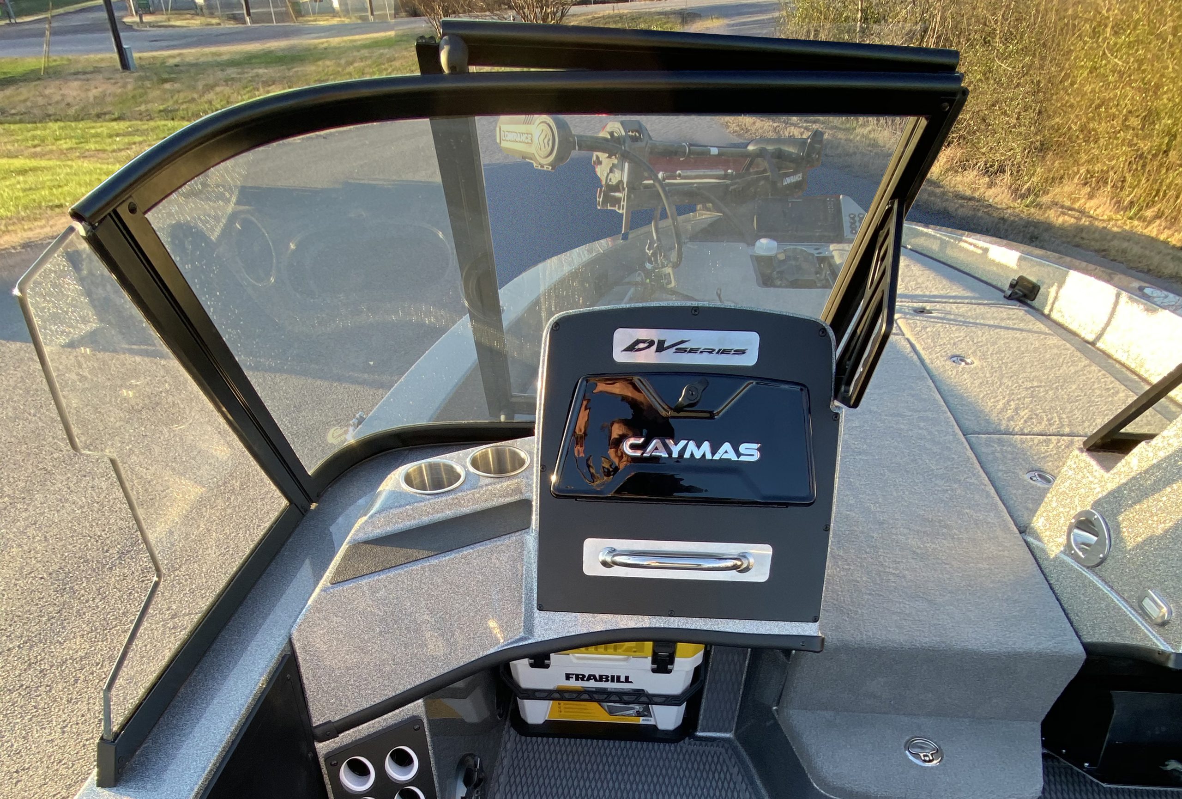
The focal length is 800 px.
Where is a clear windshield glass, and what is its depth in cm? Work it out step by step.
Pixel: (550, 222)
Opposite edges: (201, 298), (881, 180)
Size in the image = √((881 - 201)² + (298 - 180)²) = 690 px
Actual size ≈ 106.1 cm
Distance = focal length · actual size / size in the image = 800 · 106.1 / 690 = 123.0 cm
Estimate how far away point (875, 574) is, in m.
1.432
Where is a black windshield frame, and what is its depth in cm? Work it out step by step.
Pixel: (468, 101)
Opposite edges: (170, 349), (943, 51)
Size in the image = √((943 - 170)² + (349 - 51)²) = 828 px
Actual size ≈ 101.2 cm
Distance = focal length · actual size / size in the image = 800 · 101.2 / 828 = 97.8 cm
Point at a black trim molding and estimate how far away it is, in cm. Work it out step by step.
Pixel: (557, 645)
Opposite edges: (312, 730), (823, 638)
Size in the image = √((823 - 312)² + (730 - 638)²) = 519 px
Actual size ≈ 77.7 cm
Distance = focal length · actual size / size in the image = 800 · 77.7 / 519 = 119.8 cm
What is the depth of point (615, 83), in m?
0.939
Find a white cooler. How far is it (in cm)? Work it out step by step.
Pixel: (609, 677)
Opposite edges: (521, 686), (691, 677)
Size in the image = √((691 - 521)² + (686 - 677)²) = 170 px
Actual size ≈ 31.3 cm
Distance = focal length · actual size / size in the image = 800 · 31.3 / 170 = 147.3 cm
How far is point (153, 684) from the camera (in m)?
1.105
